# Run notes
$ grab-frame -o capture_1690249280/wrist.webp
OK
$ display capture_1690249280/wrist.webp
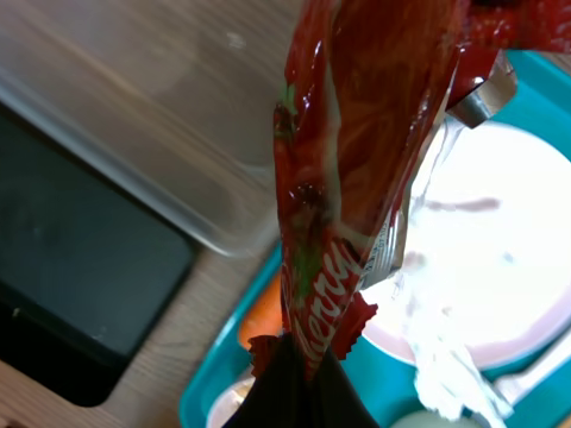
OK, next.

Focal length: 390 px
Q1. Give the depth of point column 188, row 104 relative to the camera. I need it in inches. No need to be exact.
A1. 11 in

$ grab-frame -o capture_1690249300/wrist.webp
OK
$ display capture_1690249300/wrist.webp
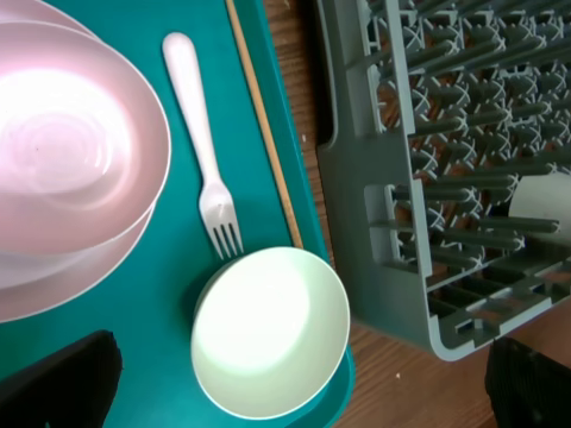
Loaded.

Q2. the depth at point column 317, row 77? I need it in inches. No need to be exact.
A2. 13 in

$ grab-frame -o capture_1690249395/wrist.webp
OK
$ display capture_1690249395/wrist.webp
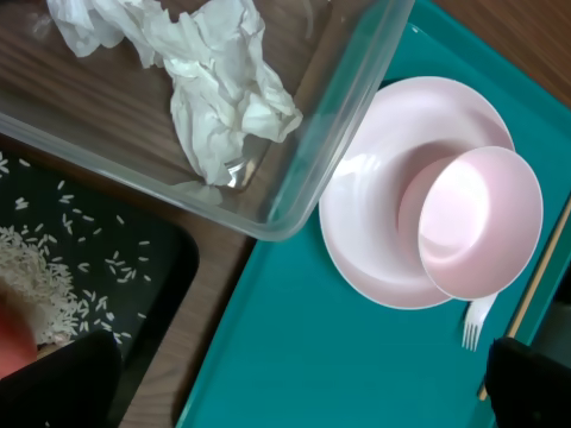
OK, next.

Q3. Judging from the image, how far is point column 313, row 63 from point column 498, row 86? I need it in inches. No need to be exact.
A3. 7 in

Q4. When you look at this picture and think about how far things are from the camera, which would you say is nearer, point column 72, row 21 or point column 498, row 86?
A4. point column 72, row 21

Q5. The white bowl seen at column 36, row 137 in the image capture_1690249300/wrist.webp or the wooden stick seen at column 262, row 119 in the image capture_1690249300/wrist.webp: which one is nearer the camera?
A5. the white bowl

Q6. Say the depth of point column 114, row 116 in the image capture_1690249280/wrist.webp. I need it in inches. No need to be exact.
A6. 12 in

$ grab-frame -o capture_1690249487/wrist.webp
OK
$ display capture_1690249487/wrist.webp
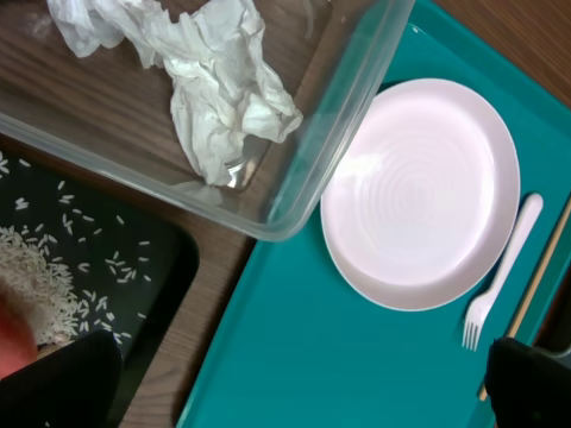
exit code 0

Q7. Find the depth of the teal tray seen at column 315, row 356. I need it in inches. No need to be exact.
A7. 13 in

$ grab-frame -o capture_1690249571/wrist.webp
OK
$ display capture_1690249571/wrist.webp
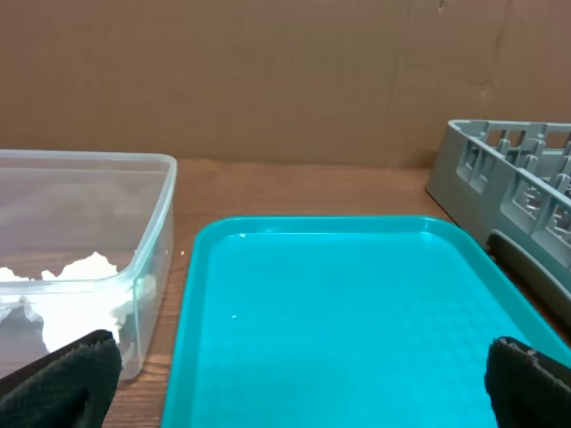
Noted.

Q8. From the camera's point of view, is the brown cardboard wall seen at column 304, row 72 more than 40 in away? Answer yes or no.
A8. no

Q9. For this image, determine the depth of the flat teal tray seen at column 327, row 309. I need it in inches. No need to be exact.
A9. 13 in

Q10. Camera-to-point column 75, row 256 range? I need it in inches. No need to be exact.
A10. 15 in

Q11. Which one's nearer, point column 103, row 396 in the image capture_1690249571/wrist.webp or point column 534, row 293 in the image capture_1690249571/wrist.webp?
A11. point column 103, row 396 in the image capture_1690249571/wrist.webp

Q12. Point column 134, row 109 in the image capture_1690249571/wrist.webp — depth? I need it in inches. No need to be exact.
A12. 23 in

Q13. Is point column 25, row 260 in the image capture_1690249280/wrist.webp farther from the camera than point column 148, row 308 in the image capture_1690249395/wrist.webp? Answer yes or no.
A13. yes

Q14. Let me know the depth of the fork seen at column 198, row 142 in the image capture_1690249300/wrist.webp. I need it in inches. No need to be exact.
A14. 11 in

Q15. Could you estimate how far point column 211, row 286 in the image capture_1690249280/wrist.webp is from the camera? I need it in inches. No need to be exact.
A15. 13 in

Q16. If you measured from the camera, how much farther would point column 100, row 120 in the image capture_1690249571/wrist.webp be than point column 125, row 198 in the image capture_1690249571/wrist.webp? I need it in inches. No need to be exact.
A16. 8 in

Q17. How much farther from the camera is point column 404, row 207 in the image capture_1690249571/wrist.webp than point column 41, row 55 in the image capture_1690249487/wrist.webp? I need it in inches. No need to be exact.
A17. 11 in

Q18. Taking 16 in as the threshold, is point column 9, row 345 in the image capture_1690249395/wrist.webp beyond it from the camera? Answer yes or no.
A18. no

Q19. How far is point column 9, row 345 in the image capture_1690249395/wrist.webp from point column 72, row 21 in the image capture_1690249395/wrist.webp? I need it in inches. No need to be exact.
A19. 8 in

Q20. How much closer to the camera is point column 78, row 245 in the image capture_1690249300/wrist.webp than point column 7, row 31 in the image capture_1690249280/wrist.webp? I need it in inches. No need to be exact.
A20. 3 in

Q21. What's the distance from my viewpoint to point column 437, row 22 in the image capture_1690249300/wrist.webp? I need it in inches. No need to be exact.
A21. 14 in

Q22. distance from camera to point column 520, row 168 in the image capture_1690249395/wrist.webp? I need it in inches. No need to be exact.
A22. 12 in

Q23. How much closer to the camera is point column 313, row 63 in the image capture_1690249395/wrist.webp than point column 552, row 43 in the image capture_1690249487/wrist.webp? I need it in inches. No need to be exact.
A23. 2 in

